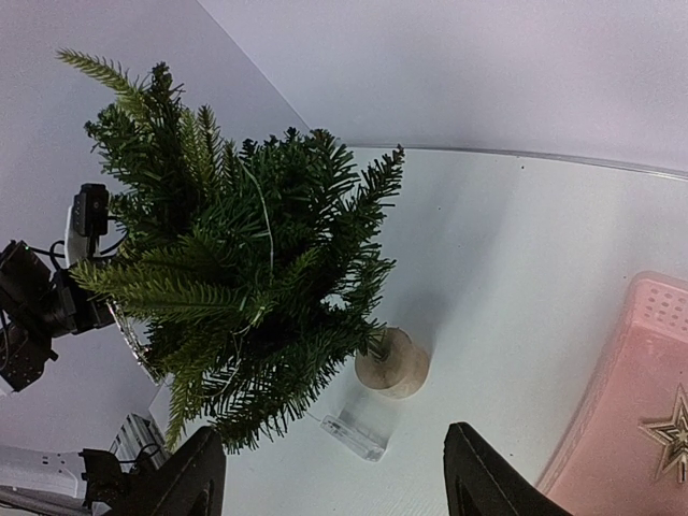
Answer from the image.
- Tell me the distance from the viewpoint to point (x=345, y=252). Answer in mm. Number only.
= 223
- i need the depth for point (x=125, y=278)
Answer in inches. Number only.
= 5.9
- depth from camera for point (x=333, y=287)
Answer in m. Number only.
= 0.231
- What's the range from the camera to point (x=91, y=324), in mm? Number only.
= 296
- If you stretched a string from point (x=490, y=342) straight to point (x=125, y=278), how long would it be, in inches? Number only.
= 14.5
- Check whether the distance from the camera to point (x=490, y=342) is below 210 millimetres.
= No.
